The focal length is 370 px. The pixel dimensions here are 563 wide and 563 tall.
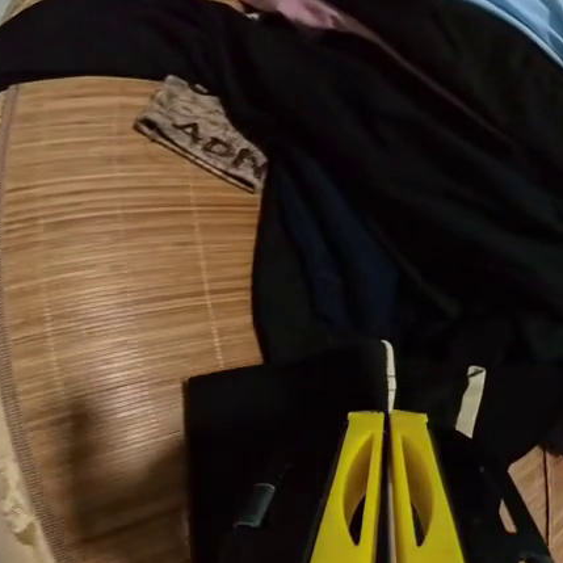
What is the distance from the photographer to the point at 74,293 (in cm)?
30.6

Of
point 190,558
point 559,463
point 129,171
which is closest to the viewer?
point 190,558

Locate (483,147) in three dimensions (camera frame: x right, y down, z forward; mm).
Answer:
(168, -134, 303)

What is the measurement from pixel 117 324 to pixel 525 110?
0.40m

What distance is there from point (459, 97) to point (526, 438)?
405mm

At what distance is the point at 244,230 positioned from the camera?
0.39 meters

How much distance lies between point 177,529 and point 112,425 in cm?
10.7

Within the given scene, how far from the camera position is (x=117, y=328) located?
12.31 inches

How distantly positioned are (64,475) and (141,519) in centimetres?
7.5

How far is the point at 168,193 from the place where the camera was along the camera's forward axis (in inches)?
14.55

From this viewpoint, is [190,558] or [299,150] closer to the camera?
[190,558]

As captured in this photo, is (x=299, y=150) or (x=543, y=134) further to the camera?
(x=299, y=150)

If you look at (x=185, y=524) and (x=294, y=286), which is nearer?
(x=185, y=524)

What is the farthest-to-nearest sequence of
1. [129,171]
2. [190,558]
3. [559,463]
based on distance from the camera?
[559,463] → [129,171] → [190,558]

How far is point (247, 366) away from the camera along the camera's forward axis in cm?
34.9

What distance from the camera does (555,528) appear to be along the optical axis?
1.615 ft

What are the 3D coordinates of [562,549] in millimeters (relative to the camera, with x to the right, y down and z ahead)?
(605, 550, 488)

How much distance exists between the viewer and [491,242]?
0.981 ft

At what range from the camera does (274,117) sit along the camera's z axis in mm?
384

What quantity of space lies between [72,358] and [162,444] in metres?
0.10

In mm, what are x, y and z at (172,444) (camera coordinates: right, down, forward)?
(-101, 132, 301)

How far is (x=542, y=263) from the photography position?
28.7cm

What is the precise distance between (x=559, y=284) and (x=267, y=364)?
289mm
